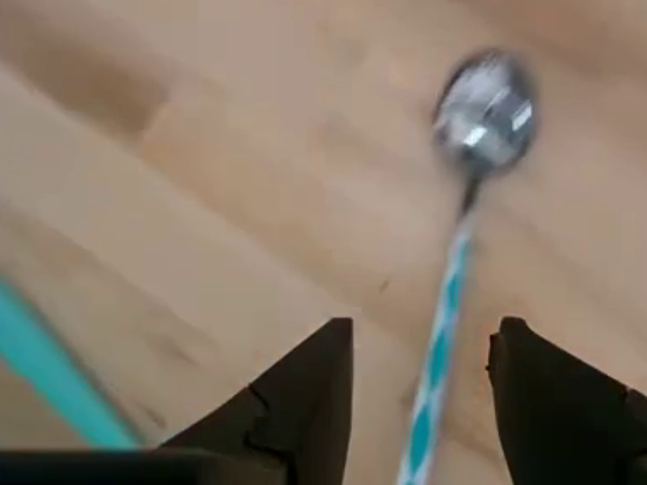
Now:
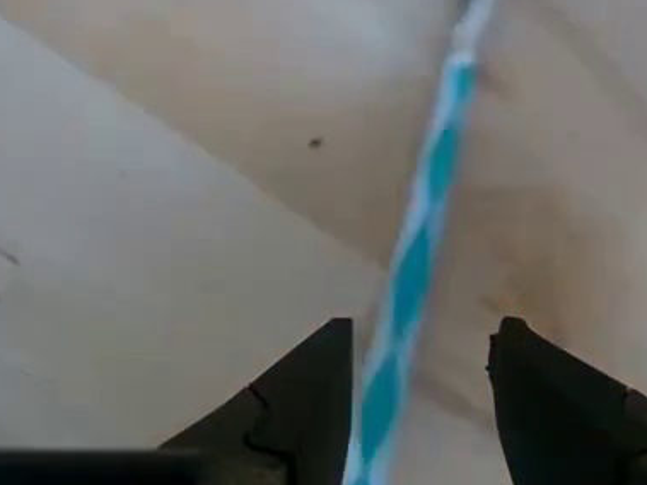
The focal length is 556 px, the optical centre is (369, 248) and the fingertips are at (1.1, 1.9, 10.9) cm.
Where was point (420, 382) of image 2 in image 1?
[446, 424]
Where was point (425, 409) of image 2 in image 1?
[450, 443]
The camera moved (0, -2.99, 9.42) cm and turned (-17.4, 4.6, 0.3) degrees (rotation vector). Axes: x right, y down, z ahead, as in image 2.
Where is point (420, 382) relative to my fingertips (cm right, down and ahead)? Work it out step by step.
In image 1: (446, 424)
Lens distortion: small
Corrected for the turn = (446, 424) rotated by (17.4, -4.6, -0.3) degrees = (399, 249)
Shift in y = 249 - 382 = -133 px
Pixels from centre = 249 - 248 = 1 px
Depth = (focal length × move down - pixels from centre × move ahead) / shift = (556 × (-2.99) - 1 × 9.42) / (-133) = (-1662.44 - 9.42) / (-133) = -1671.86 / (-133) = 12.6 cm
Right of the camera = (x - centre x) × depth / focal length = (420 - 369) × 12.6 / 556 = 1.2 cm
Down from the camera = (y - centre y) × depth / focal length = (382 - 248) × 12.6 / 556 = 3.0 cm
From the fingertips = (right, down, depth) - fingertips = (1.2, 3.0, 12.6) - (1.1, 1.9, 10.9) = (0.1, 1.1, 1.7) cm
Is that point where the fingertips would close? maybe
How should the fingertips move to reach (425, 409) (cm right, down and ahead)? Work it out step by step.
In image 1: (450, 443)
Lens distortion: small
Corrected for the turn = (450, 443) rotated by (17.4, -4.6, -0.3) degrees = (402, 266)
Shift in y = 266 - 409 = -143 px
Pixels from centre = 266 - 248 = 18 px
Depth = (focal length × move down - pixels from centre × move ahead) / shift = (556 × (-2.99) - 18 × 9.42) / (-143) = (-1662.44 - 169.56) / (-143) = -1832 / (-143) = 12.8 cm
Right of the camera = (x - centre x) × depth / focal length = (425 - 369) × 12.8 / 556 = 1.3 cm
Down from the camera = (y - centre y) × depth / focal length = (409 - 248) × 12.8 / 556 = 3.7 cm
From the fingertips = (right, down, depth) - fingertips = (1.3, 3.7, 12.8) - (1.1, 1.9, 10.9) = (0.2, 1.8, 1.9) cm
Is that point where the fingertips would close? no
